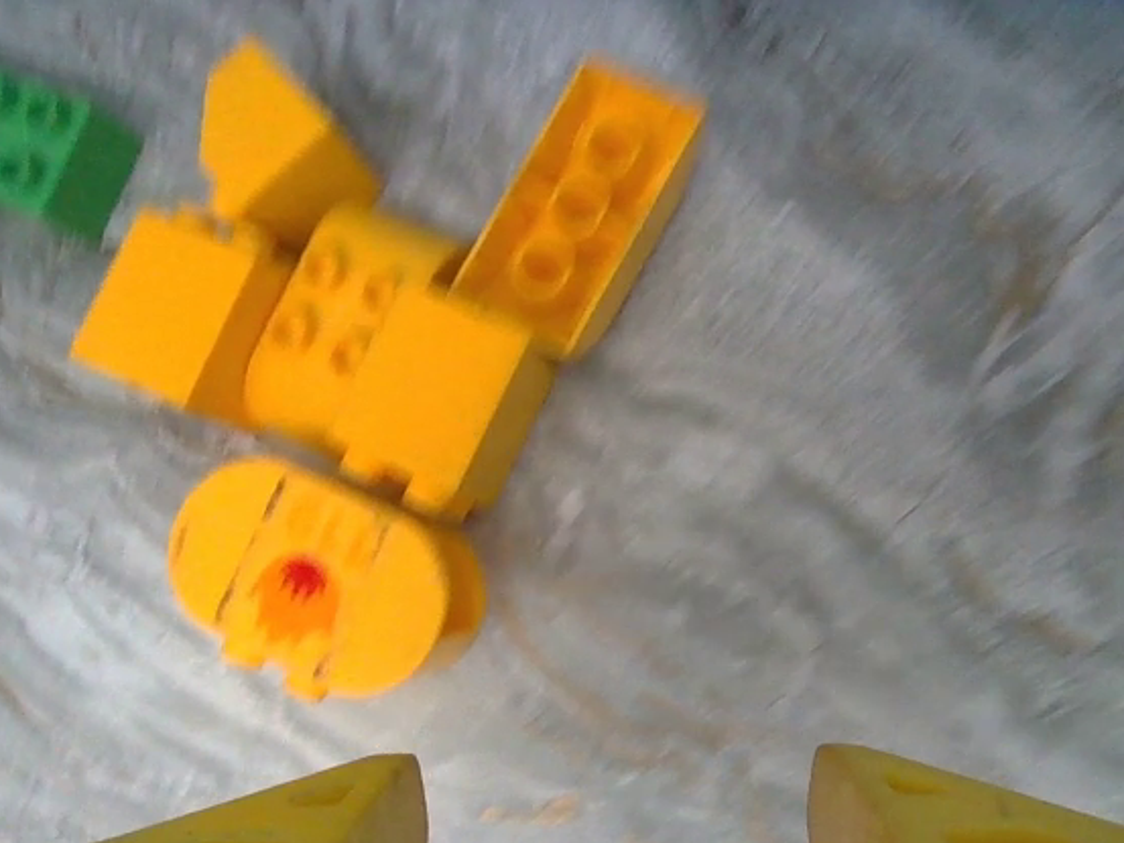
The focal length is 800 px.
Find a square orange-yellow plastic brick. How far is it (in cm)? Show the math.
Location: (574, 232)
Edges: (520, 168), (653, 246)
Size in the image = sqrt((653 - 520)^2 + (246 - 168)^2) = 154 px
Real size ≈ 3.5 cm
Depth = focal length * real size / size in the image = 800 * 3.5 / 154 = 18.2 cm
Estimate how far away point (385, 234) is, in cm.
18.7
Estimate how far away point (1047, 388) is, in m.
0.184
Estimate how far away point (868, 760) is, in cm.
8.5
